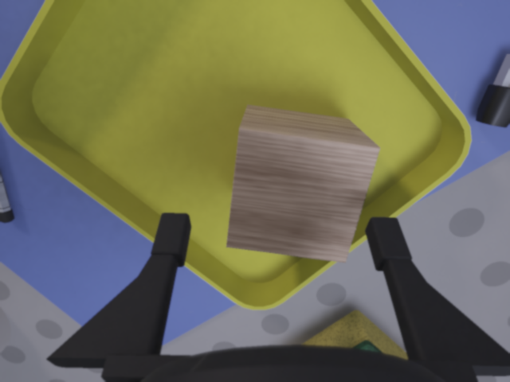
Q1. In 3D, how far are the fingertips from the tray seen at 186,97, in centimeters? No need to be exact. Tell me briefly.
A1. Roughly 9 cm.

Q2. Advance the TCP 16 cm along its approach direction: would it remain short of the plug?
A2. No

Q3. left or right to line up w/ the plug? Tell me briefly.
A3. Confirmed: right.

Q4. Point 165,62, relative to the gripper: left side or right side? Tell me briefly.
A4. Left.

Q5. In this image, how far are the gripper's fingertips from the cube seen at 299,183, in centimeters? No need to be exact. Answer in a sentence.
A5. I'd put it at 2 cm.

